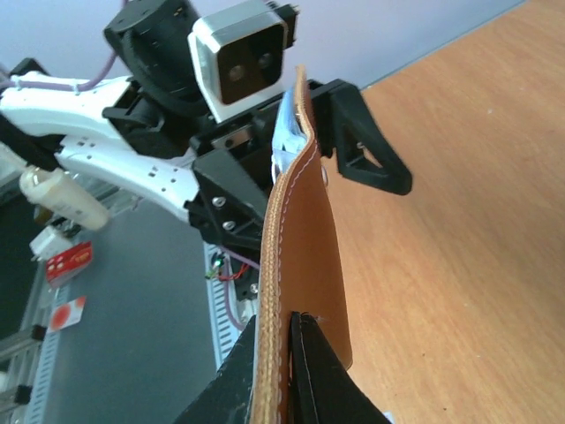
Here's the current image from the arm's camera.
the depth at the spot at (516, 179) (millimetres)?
Approx. 458 mm
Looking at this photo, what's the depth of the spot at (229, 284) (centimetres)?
Approx. 55.4 cm
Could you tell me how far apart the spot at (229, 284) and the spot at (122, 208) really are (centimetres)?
Approx. 40.7 cm
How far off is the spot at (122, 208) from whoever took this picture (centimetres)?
Approx. 81.1 cm
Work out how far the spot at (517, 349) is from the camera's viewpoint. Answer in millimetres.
Approx. 357 mm
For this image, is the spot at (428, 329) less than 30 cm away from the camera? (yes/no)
No
